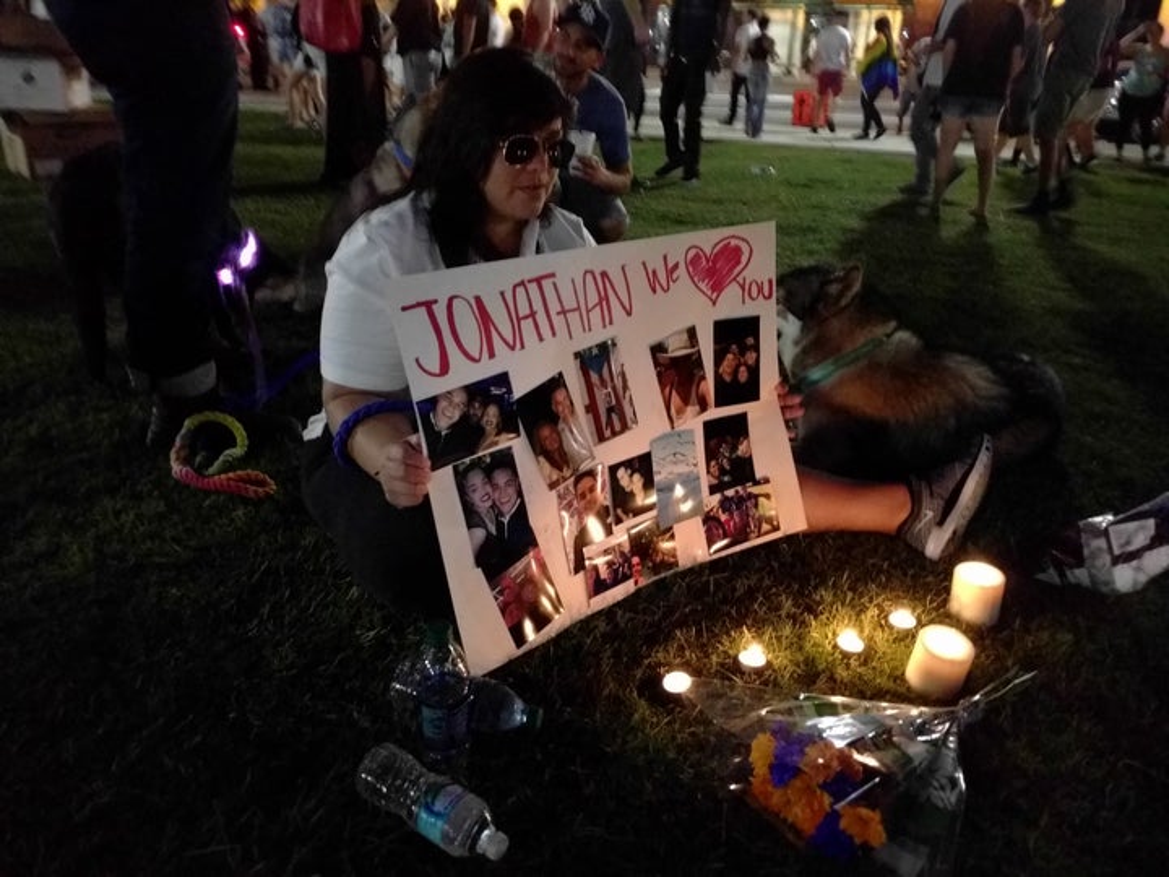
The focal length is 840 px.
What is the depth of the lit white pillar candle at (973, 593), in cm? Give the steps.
Edge pixels: (977, 560), (977, 626)
Actual size ≈ 17.2 cm
Apparent size = 626 - 560 = 66 px
Distance from the camera = focal length · actual size / apparent size = 840 · 17.2 / 66 = 218.9 cm
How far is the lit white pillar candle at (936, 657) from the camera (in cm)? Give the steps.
Edge pixels: (953, 627), (928, 698)
Actual size ≈ 17.3 cm
Apparent size = √((953 - 928)² + (698 - 627)²) = 75 px
Distance from the camera = focal length · actual size / apparent size = 840 · 17.3 / 75 = 193.8 cm
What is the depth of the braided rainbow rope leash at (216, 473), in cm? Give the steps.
Edge pixels: (172, 477), (271, 478)
Actual size ≈ 30.3 cm
Apparent size = √((271 - 172)² + (478 - 477)²) = 99 px
Distance from the camera = focal length · actual size / apparent size = 840 · 30.3 / 99 = 257.1 cm
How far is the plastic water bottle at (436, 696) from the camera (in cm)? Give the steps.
Edge pixels: (415, 641), (464, 759)
Actual size ≈ 26.1 cm
Apparent size = √((464 - 415)² + (759 - 641)²) = 128 px
Distance from the camera = focal length · actual size / apparent size = 840 · 26.1 / 128 = 171.3 cm
